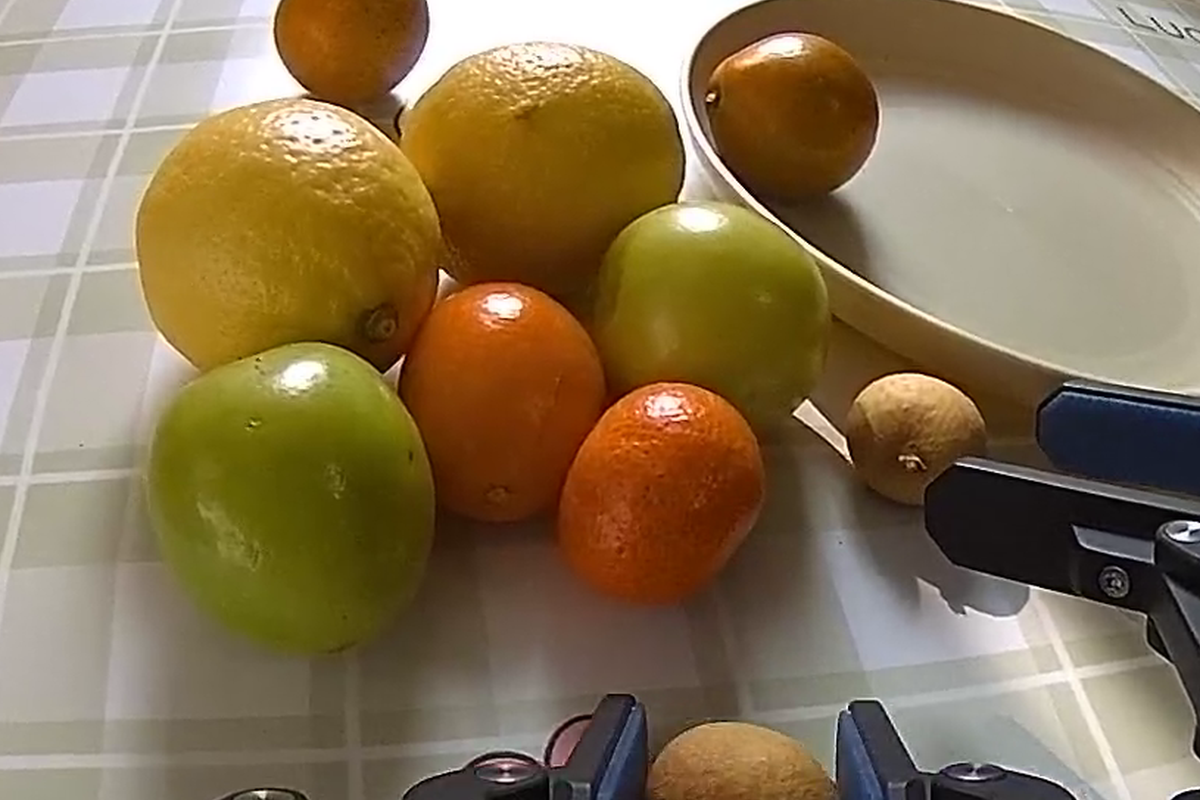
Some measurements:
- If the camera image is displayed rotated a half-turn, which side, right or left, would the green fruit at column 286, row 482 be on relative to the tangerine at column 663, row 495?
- Right.
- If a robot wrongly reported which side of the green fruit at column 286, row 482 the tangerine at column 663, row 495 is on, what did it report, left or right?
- Left.
